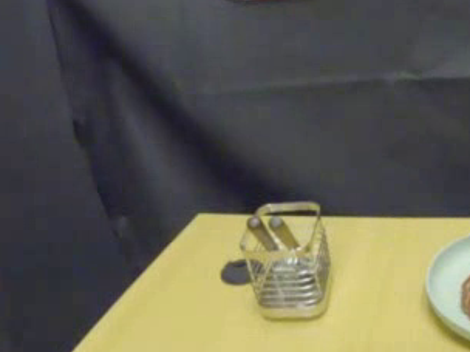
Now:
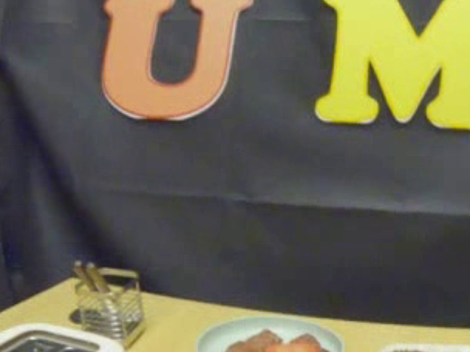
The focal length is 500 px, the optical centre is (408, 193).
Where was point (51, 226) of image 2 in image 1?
[156, 153]
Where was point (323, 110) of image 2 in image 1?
out of view
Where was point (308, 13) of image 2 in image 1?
out of view
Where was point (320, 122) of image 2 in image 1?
out of view
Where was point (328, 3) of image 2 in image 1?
out of view
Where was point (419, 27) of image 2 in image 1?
out of view
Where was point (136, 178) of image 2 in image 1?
[265, 73]
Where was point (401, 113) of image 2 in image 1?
out of view
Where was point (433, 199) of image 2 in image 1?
out of view
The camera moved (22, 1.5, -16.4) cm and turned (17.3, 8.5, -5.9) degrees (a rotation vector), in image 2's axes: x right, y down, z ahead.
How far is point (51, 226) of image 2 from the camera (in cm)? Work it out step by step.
Match in image 1: (156, 153)
Lens distortion: too large to triangulate
Depth by eye ≈ 84.7 cm
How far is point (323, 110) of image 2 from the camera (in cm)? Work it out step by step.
Match in image 1: out of view, so can't triangulate
Depth by eye ≈ 89.8 cm
